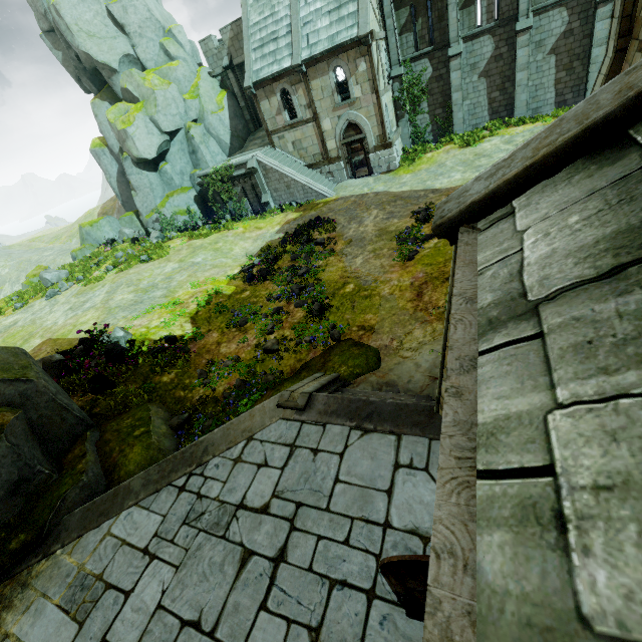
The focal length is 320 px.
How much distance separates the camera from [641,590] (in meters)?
0.83

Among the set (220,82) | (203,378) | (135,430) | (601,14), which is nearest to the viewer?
(135,430)

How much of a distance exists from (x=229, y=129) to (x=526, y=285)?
29.8m

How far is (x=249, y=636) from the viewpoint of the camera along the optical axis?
169 inches

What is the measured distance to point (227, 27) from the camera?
24.2m

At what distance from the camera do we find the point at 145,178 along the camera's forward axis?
25.3 metres

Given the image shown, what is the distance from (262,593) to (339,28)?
25201 millimetres

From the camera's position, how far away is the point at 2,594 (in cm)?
589

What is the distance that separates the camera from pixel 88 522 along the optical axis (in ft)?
21.2

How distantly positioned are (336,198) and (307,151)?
4828mm

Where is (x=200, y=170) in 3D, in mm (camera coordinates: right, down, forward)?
(-9944, -12419, 26406)

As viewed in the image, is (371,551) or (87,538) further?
(87,538)

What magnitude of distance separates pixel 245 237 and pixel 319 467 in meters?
17.7

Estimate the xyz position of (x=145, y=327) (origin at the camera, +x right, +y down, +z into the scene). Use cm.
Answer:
(-704, 26, 1291)

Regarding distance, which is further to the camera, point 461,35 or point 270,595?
point 461,35

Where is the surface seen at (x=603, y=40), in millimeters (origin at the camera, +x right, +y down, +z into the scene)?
(15752, -15640, 17906)

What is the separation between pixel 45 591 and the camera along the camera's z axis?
5676 mm

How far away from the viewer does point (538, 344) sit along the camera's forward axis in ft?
5.24

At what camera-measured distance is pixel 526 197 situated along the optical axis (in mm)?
2648

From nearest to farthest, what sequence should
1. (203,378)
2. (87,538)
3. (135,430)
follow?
(87,538) → (135,430) → (203,378)

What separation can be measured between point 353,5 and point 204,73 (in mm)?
13869

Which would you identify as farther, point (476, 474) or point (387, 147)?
point (387, 147)

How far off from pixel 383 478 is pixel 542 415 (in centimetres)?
459
